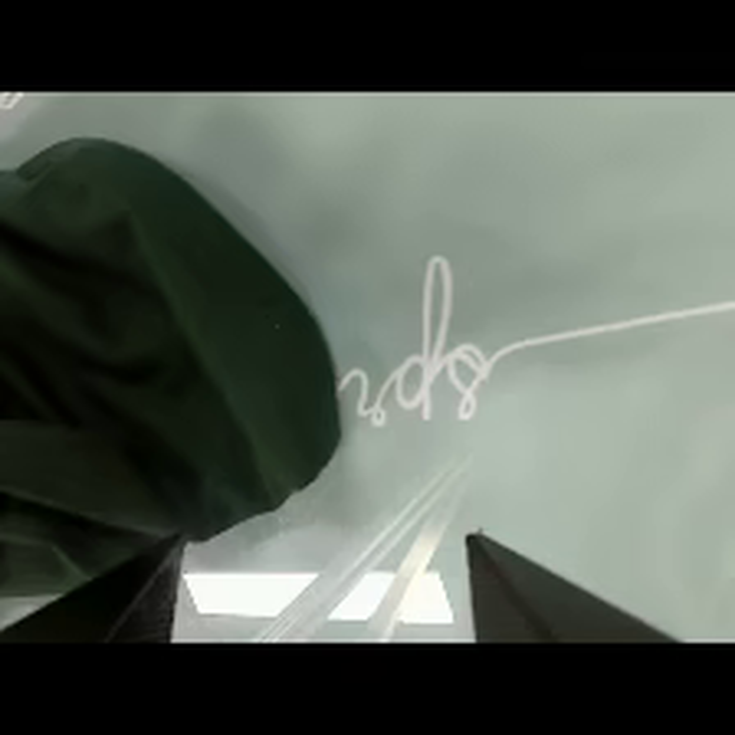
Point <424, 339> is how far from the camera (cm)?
roughly 22.1 centimetres
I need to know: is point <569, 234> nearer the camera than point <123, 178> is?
yes
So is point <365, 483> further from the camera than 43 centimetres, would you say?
no
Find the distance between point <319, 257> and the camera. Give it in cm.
roughly 22.7 centimetres
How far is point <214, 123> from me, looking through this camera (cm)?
roughly 22.7 centimetres
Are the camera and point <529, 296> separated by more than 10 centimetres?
yes
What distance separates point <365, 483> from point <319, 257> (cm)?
roughly 7.7 centimetres
